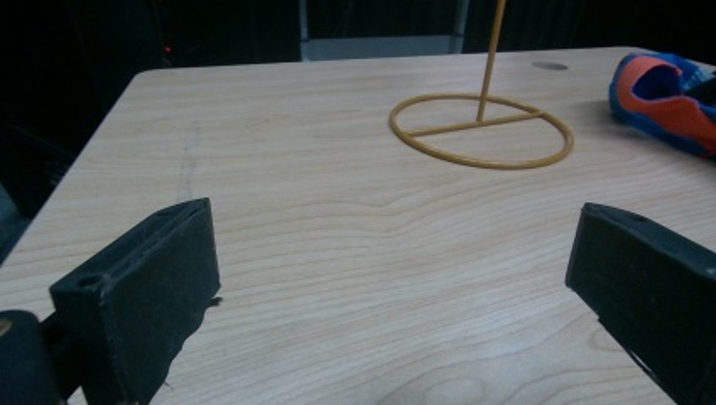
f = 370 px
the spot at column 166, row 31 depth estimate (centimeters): 168.1
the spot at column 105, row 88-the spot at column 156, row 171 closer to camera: spot at column 156, row 171
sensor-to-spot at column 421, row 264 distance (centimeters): 18.9
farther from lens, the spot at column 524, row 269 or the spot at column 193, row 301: spot at column 524, row 269
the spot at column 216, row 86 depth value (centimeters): 42.0
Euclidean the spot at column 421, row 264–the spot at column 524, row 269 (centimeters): 5.3
